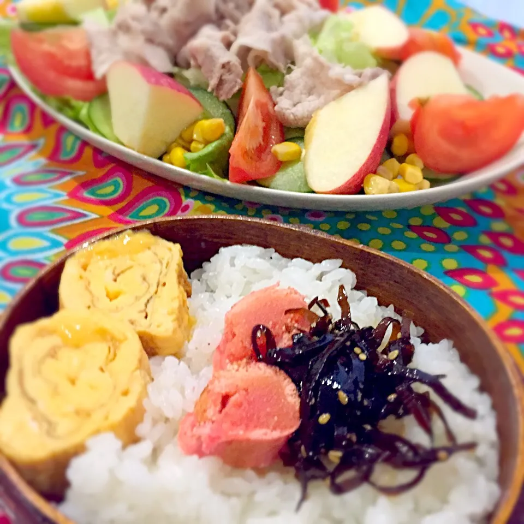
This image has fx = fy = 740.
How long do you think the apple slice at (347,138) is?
About 6.1 centimetres.
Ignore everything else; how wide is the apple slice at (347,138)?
About 3.5 centimetres.
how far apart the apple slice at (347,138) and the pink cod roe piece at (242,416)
About 15.5 centimetres.
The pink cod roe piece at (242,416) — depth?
About 22.8 centimetres.
